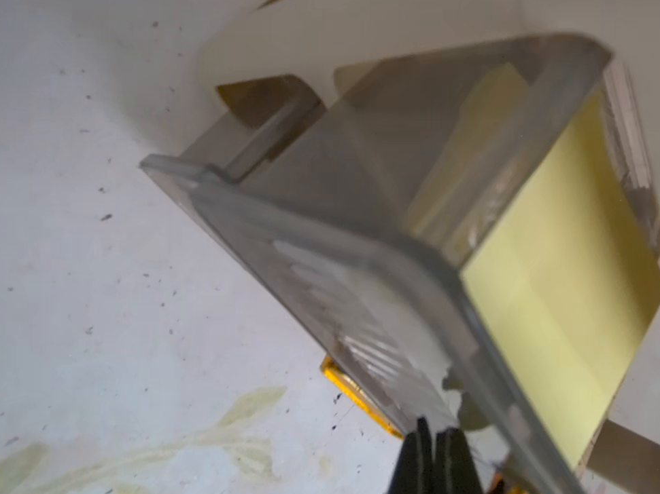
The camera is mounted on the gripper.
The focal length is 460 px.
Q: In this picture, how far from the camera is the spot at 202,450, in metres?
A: About 0.204 meters
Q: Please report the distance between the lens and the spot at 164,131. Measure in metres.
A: About 0.173 meters
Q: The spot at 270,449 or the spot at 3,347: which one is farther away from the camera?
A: The spot at 270,449
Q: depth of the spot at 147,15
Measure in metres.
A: About 0.163 meters
